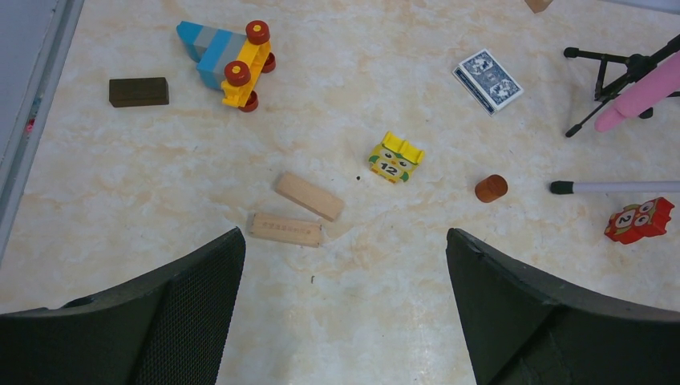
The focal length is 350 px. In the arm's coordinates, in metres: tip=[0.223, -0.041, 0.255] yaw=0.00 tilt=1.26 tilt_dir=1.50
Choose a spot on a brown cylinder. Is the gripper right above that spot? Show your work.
Brown cylinder: at (491, 188)
Where the gripper would land: (302, 293)
Gap right in the image ≈ 0.225 m
Gap up in the image ≈ 0.127 m
Image right, in the arm's axes = (cos(yaw), sin(yaw)) = (cos(0.00), sin(0.00)) = (1.000, 0.000)
Image up, in the arm's axes = (-sin(yaw), cos(yaw)) = (0.000, 1.000)
Move = gap right × image right + gap up × image up = 0.225 × (1.000, 0.000) + 0.127 × (0.000, 1.000) = (0.225, 0.127) m
Target = tip + move = (0.223, -0.041) + (0.225, 0.127) = (0.448, 0.086) m
Distance to move = √(0.225² + 0.127²) = 0.258 m
Lined up (within 0.02 m)? 0.258 ≥ 0.02, so no
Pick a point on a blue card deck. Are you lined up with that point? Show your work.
Blue card deck: at (483, 75)
Where the gripper would land: (302, 293)
Gap right in the image ≈ 0.247 m
Gap up in the image ≈ 0.308 m
Image right, in the arm's axes = (cos(yaw), sin(yaw)) = (cos(0.00), sin(0.00)) = (1.000, 0.000)
Image up, in the arm's axes = (-sin(yaw), cos(yaw)) = (0.000, 1.000)
Move = gap right × image right + gap up × image up = 0.247 × (1.000, 0.000) + 0.308 × (0.000, 1.000) = (0.247, 0.308) m
Target = tip + move = (0.223, -0.041) + (0.247, 0.308) = (0.470, 0.267) m
Distance to move = √(0.247² + 0.308²) = 0.395 m
Lined up (within 0.02 m)? 0.395 ≥ 0.02, so no
